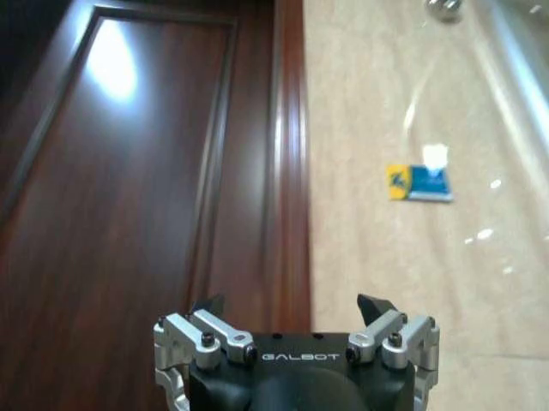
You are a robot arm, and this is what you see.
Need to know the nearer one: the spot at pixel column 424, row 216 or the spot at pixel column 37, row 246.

The spot at pixel column 424, row 216.

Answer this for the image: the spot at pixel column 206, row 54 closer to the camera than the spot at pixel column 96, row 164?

Nope.

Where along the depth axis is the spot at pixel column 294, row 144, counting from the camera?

Roughly 50.6 centimetres.

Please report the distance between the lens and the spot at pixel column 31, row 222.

Roughly 57.0 centimetres.

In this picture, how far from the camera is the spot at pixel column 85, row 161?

Roughly 62.9 centimetres.

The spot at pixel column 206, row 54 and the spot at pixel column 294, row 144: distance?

Roughly 42.0 centimetres.

